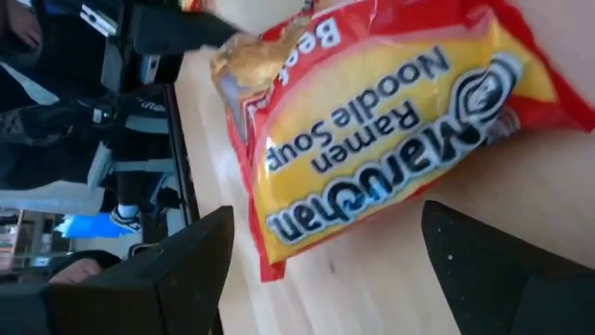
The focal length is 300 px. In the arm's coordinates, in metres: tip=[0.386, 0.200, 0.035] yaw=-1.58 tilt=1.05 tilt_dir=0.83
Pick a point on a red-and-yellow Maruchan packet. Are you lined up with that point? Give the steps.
Red-and-yellow Maruchan packet: at (381, 84)
Where the gripper would land if lowered straight down: (325, 219)
Offset right in the picture ≈ 0.033 m
Offset up in the picture ≈ 0.037 m
Picture right, in the arm's axes = (cos(yaw), sin(yaw)) = (cos(-1.58), sin(-1.58)) = (-0.009, -1.000)
Picture up, in the arm's axes = (-sin(yaw), cos(yaw)) = (1.000, -0.009)
Move = offset right · picture right + offset up · picture up = 0.033 · (-0.009, -1.000) + 0.037 · (1.000, -0.009) = (0.037, -0.033) m
Goal = tip + move = (0.386, 0.200) + (0.037, -0.033) = (0.423, 0.167) m
Distance to move = √(0.037² + (-0.033)²) = 0.050 m
Lined up (within 0.02 m)? 0.050 ≥ 0.02, so no
